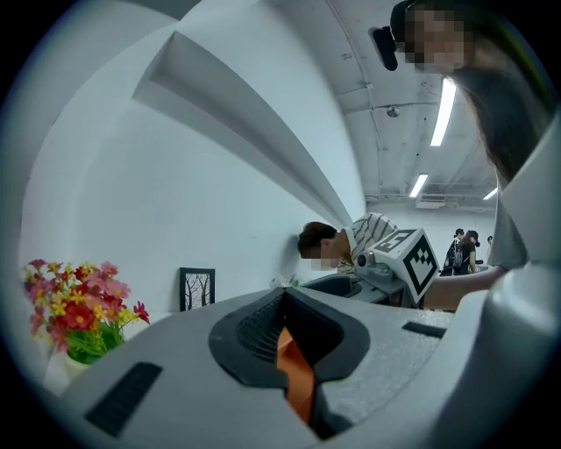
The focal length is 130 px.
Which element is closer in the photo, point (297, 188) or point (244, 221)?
point (244, 221)

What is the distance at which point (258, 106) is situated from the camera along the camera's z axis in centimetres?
38.4

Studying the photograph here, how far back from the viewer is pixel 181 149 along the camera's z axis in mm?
314

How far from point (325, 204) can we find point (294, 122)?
0.885 meters

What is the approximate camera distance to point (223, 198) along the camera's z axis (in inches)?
17.42

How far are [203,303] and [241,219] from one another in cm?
32.6

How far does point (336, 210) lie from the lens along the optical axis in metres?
1.455

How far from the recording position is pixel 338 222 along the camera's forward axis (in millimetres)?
1678

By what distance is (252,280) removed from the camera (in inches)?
21.55

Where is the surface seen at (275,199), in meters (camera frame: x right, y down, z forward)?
(-0.031, -0.122, 0.673)

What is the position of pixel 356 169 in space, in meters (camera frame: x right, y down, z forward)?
(1.437, -1.036, 2.260)

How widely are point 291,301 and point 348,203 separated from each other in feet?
5.185

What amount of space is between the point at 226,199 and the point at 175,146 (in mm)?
240

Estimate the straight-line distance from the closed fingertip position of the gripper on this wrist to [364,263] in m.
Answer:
0.125

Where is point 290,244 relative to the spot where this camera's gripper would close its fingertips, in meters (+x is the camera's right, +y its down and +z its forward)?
(0.044, 0.072, 0.670)

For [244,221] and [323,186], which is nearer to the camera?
[244,221]

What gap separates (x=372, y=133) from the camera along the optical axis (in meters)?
1.840

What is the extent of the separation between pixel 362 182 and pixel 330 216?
2643mm

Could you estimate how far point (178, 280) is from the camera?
315 mm

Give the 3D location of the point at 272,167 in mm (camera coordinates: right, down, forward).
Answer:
(-49, -288, 646)

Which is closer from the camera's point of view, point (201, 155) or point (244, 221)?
point (201, 155)

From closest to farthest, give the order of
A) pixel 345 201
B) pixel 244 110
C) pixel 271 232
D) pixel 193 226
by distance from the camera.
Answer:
pixel 193 226
pixel 244 110
pixel 271 232
pixel 345 201

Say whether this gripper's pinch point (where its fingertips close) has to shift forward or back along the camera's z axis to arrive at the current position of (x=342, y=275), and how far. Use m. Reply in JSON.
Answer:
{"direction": "forward", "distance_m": 0.085}

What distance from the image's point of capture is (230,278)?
45.9cm

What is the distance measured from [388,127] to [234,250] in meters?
3.121

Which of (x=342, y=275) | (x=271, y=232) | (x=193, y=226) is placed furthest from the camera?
(x=271, y=232)

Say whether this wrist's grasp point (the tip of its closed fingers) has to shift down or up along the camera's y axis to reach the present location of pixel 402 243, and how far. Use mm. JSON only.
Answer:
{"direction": "up", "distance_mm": 28}
